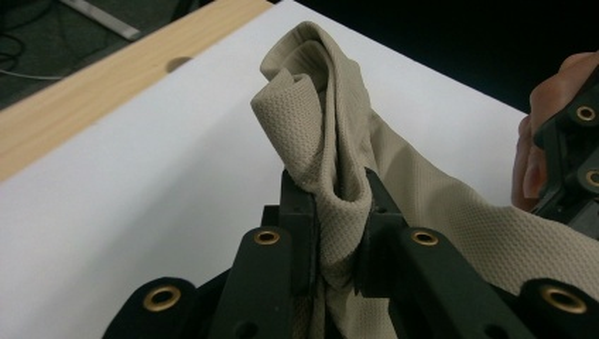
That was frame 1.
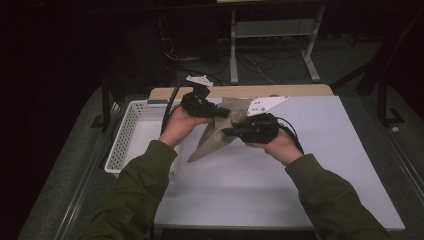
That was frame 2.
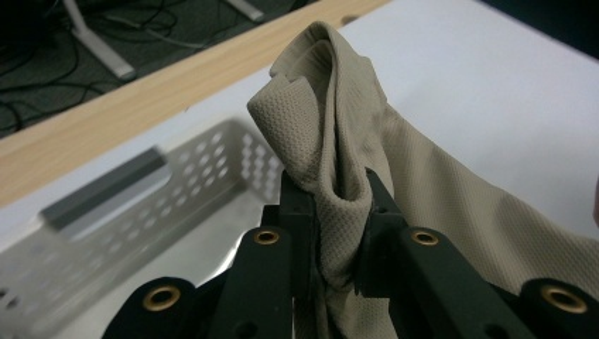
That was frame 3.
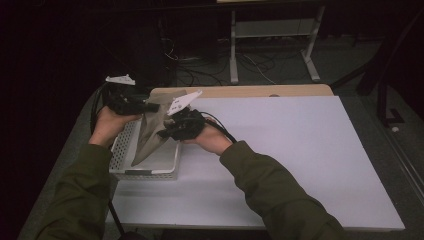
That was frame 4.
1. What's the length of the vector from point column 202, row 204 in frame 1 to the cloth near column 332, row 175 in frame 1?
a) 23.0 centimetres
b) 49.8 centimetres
a) 23.0 centimetres
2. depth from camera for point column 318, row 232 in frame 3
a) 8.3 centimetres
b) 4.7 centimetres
a) 8.3 centimetres
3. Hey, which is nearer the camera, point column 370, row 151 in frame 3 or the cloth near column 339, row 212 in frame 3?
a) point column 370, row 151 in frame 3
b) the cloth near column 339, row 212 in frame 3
b) the cloth near column 339, row 212 in frame 3
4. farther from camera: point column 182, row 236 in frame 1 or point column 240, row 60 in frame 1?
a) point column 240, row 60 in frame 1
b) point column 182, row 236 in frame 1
a) point column 240, row 60 in frame 1
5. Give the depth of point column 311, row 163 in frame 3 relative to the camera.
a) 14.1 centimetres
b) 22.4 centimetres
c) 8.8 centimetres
c) 8.8 centimetres
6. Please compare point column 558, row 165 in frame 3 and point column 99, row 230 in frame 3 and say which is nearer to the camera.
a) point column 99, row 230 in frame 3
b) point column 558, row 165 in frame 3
a) point column 99, row 230 in frame 3
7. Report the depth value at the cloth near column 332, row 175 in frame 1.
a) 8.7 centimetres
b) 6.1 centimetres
a) 8.7 centimetres
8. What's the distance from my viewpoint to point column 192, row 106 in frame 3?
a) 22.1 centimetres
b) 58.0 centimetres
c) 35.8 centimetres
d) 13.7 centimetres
c) 35.8 centimetres
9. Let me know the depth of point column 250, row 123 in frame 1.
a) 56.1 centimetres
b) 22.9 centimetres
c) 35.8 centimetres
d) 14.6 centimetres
c) 35.8 centimetres
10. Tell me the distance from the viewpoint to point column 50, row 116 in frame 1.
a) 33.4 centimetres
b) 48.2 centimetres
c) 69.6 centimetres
a) 33.4 centimetres
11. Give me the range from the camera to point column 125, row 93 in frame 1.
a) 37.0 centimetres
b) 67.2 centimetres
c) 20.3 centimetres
a) 37.0 centimetres
